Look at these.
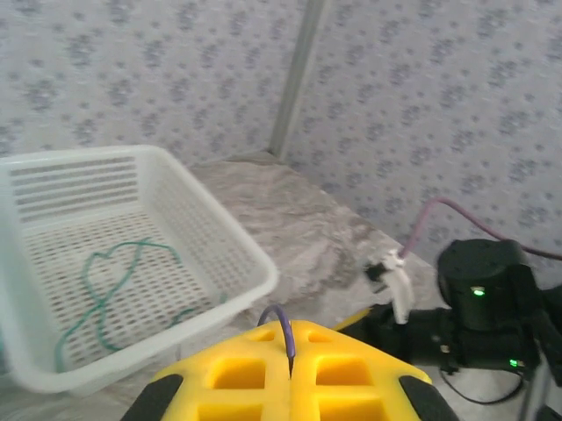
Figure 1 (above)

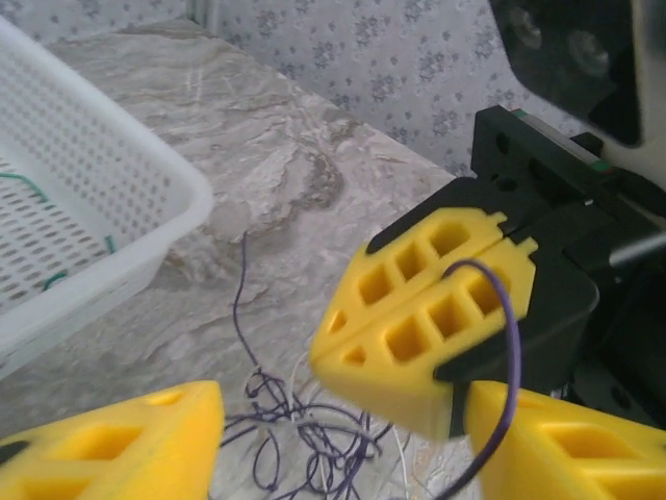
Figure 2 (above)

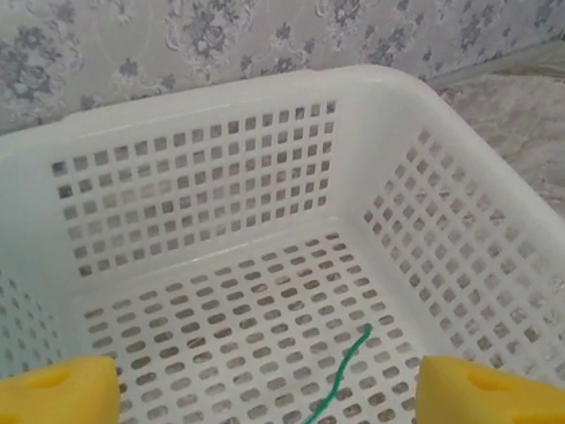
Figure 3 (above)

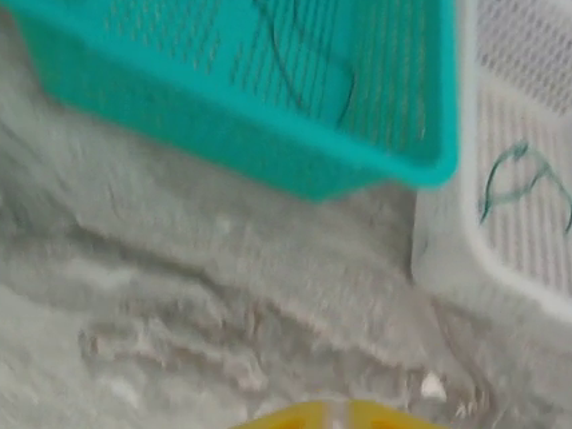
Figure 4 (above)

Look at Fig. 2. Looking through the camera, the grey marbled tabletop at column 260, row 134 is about 20.6 inches away.
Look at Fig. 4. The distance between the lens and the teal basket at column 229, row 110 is 9.7 inches.
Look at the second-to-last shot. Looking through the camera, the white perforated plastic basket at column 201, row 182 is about 11.8 inches away.
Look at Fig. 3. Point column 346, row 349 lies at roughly 12.1 inches from the camera.
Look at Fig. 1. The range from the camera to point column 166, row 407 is 2.1 inches.
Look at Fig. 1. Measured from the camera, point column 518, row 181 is 24.3 inches away.
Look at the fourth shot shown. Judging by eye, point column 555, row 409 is 15.2 inches from the camera.
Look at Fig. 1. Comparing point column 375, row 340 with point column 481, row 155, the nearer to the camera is point column 375, row 340.
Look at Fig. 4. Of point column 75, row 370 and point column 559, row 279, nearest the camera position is point column 75, row 370.
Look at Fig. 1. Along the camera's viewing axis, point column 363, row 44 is 28.9 inches out.
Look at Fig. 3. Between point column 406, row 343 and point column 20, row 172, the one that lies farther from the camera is point column 406, row 343.
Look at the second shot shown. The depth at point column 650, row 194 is 4.0 inches.
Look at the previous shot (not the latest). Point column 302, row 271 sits 13.2 inches from the camera.
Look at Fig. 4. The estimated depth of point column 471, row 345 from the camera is 14.9 inches.
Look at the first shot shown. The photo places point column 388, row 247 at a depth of 27.7 inches.
